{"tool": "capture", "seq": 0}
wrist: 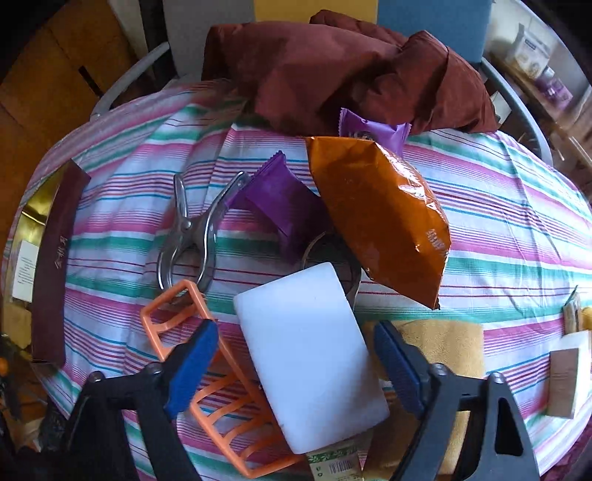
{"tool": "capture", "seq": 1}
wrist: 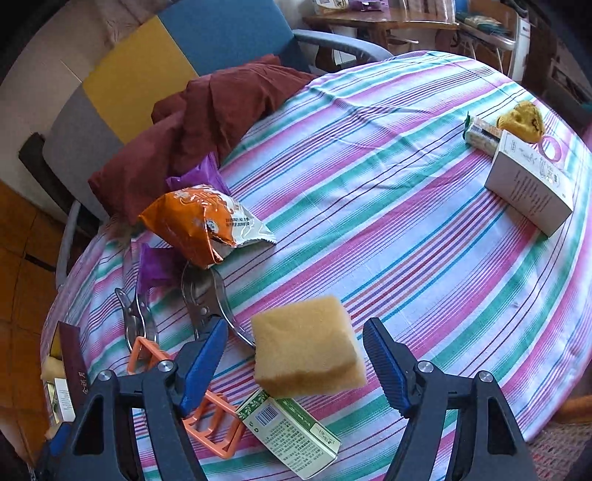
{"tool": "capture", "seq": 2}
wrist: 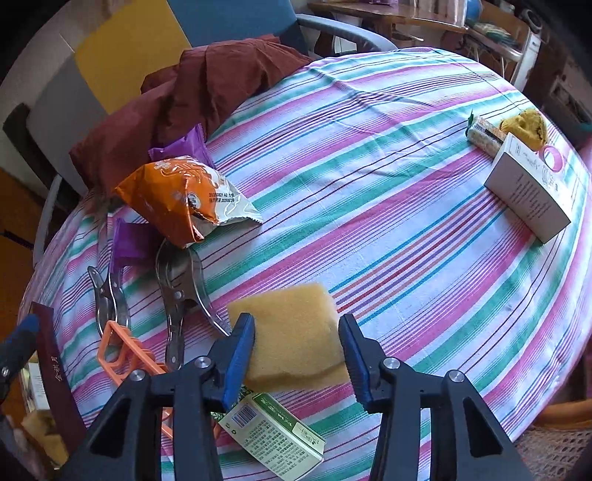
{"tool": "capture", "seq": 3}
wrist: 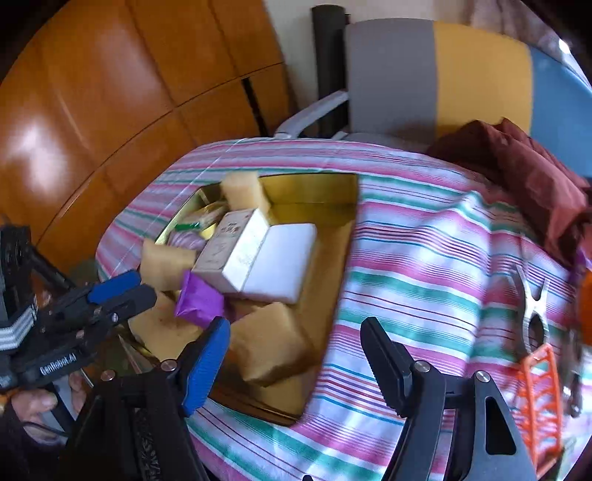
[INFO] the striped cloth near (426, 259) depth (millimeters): 219
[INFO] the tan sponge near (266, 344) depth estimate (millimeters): 173
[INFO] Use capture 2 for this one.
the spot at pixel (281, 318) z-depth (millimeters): 119
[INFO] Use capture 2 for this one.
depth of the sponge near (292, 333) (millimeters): 115
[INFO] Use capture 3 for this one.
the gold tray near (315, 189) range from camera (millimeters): 307
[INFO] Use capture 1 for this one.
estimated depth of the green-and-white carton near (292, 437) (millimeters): 112
